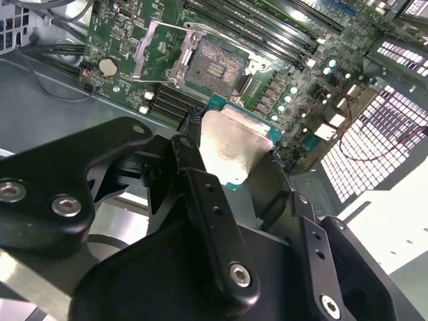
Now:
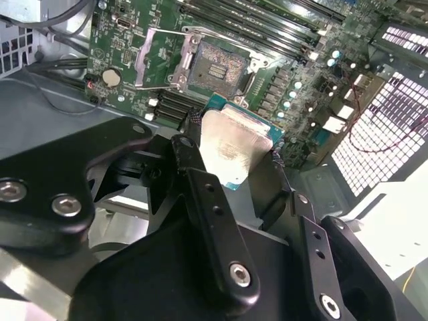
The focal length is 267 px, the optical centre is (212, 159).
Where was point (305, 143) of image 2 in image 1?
[296, 148]
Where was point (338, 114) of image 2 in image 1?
[330, 122]
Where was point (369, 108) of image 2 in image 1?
[360, 118]
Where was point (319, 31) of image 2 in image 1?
[318, 39]
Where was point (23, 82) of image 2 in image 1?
[15, 64]
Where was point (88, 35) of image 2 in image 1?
[87, 21]
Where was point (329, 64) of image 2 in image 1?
[325, 72]
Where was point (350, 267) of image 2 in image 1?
on the gripper
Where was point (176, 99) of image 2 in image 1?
[172, 94]
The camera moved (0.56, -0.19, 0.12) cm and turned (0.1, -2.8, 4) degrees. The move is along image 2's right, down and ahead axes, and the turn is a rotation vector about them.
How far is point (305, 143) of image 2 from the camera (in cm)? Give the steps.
Same point in image 1: (296, 148)
Lens distortion: small
With the camera's turn undone = (296, 148) rotated by (-0.1, 2.8, -4) degrees = (310, 142)
Shift in x = 310 - 305 = 5 px, too small to triangulate
Depth ≈ 35.5 cm
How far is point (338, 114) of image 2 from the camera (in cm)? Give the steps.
Same point in image 1: (330, 122)
Lens distortion: small
With the camera's turn undone = (330, 122) rotated by (-0.1, 2.8, -4) degrees = (343, 113)
Shift in x = 343 - 338 = 5 px, too small to triangulate
Depth ≈ 30.3 cm
